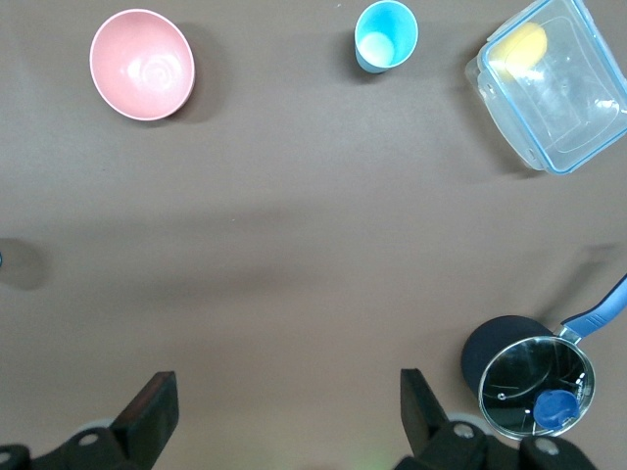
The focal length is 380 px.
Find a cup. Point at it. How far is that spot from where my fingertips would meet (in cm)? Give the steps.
Where the fingertips would meet: at (291, 374), depth: about 16.4 cm
Cup: at (386, 29), depth: about 52.0 cm
Forward = object depth - fingertip depth = 52.0 - 16.4 = 35.6 cm
Right of the fingertips: about 10.8 cm
Down from the fingertips: about -34.5 cm
Straight-line distance = sqrt(forward^2 + right^2 + down^2) = sqrt(35.6^2 + 10.8^2 + (-34.5)^2) = 50.7 cm
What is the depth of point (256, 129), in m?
0.56
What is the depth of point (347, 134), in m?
0.56
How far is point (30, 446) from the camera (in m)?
0.67
